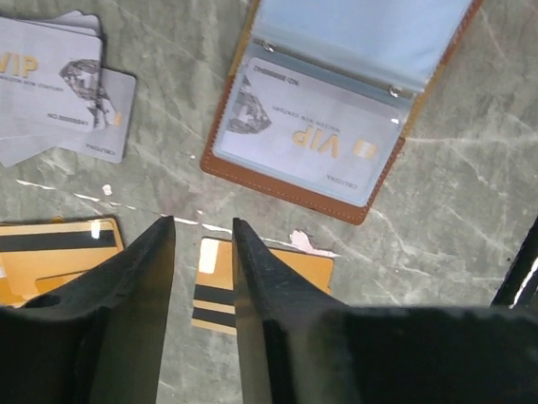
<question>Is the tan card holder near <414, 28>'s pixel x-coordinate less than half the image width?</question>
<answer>no</answer>
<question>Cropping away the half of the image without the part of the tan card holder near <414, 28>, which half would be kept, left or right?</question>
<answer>right</answer>
